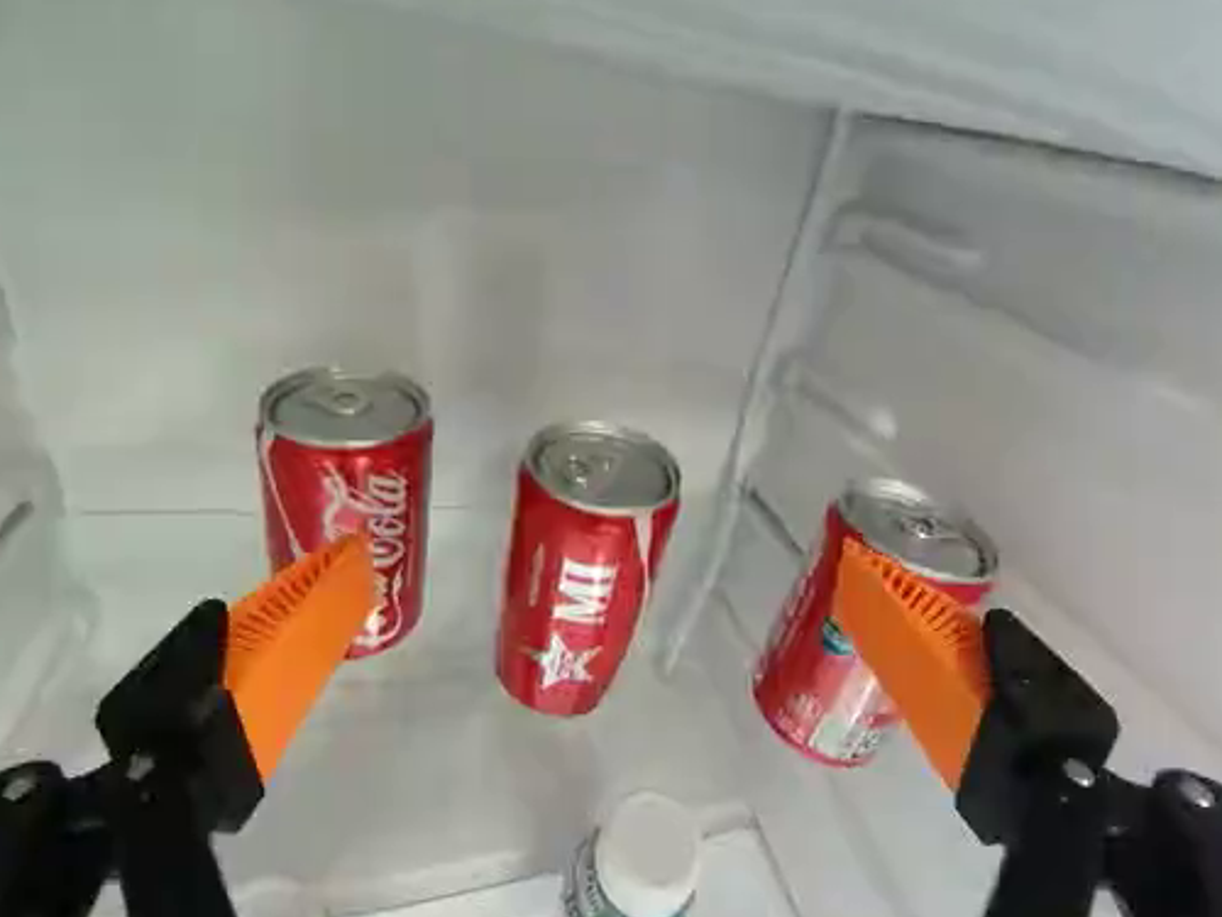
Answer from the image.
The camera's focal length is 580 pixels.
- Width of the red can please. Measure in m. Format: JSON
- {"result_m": 0.051}
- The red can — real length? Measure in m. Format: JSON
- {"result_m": 0.111}
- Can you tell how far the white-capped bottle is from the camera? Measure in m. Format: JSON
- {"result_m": 0.220}
